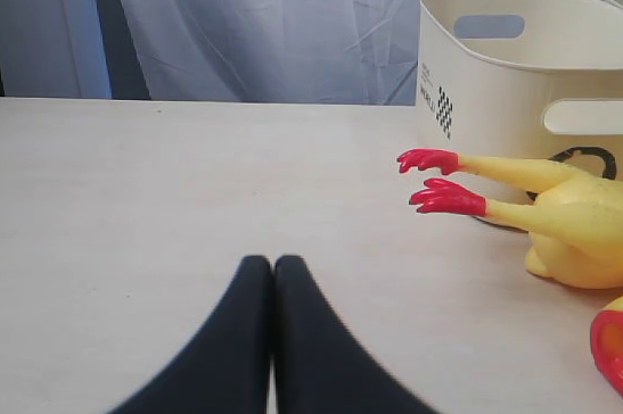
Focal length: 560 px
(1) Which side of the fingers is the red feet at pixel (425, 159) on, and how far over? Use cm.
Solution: Right by 10.7 cm
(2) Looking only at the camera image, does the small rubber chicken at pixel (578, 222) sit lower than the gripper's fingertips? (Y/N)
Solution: N
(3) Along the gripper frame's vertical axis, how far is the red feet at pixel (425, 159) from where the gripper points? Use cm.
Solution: Down by 7.5 cm
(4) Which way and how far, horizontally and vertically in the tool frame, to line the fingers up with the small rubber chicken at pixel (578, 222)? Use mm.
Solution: Right by 191 mm / down by 97 mm
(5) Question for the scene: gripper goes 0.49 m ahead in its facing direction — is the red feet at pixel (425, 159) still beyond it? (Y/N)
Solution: N
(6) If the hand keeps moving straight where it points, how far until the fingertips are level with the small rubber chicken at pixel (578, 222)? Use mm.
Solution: Approximately 213 mm
